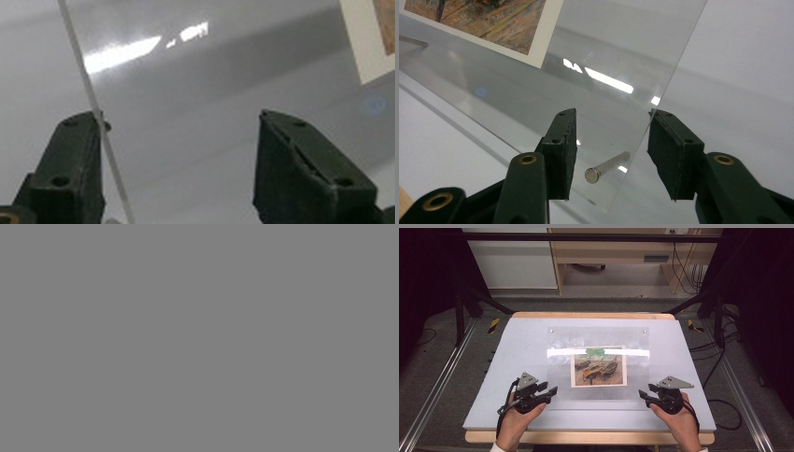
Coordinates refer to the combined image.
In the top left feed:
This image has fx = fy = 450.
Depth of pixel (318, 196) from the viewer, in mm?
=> Somewhere near 81 millimetres.
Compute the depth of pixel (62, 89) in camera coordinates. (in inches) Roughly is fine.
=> I'd estimate 8 inches.
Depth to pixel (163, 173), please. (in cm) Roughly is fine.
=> 18 centimetres or so.
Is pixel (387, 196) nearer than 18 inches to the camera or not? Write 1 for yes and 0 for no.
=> 1
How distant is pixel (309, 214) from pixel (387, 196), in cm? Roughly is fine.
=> Best guess: 16 centimetres.
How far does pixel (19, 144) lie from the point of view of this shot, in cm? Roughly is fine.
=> Pixel (19, 144) sits about 17 centimetres away.
